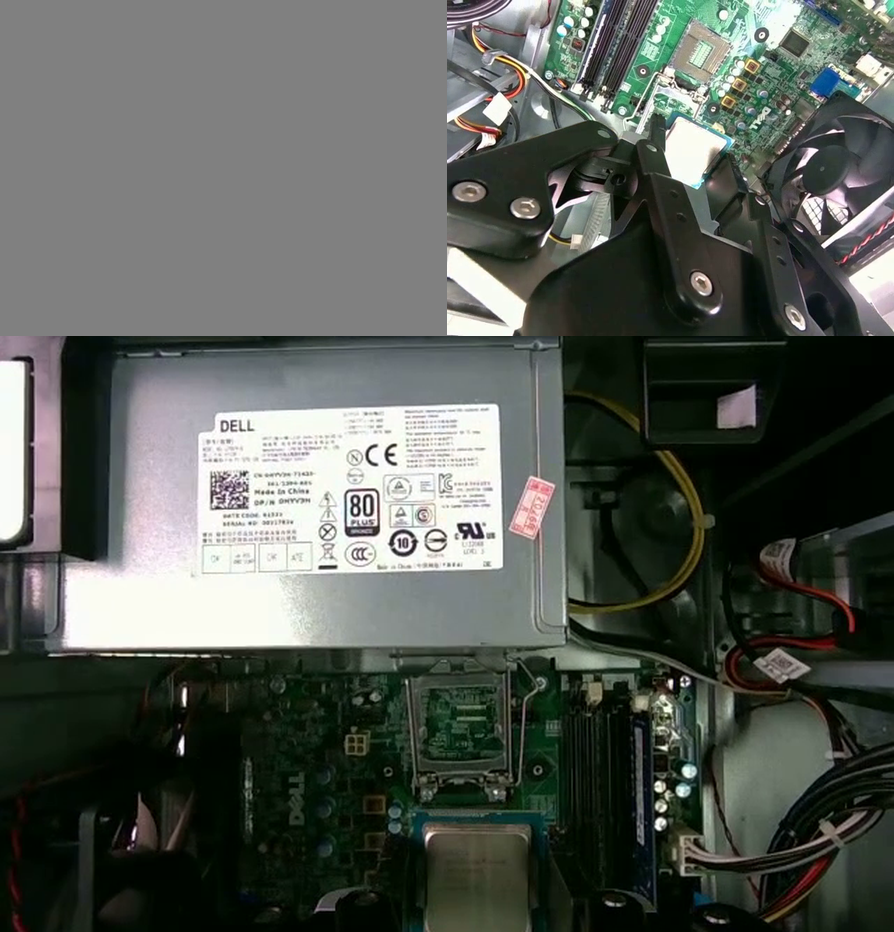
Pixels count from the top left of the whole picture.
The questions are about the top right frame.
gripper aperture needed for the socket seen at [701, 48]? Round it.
4 cm
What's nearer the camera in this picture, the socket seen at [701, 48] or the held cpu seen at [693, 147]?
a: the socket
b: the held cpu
b
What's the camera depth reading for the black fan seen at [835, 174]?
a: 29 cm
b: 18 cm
b
